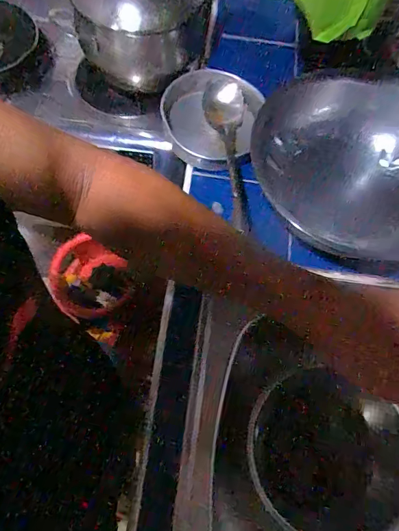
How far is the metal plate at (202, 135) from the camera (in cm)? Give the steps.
Edges: (159, 105), (262, 104)
Real size ≈ 21.6 cm
Apparent size = √((262 - 159)² + (105 - 104)²) = 103 px
Focal length ≈ 390 px
Distance = focal length · real size / apparent size = 390 · 21.6 / 103 = 81.8 cm
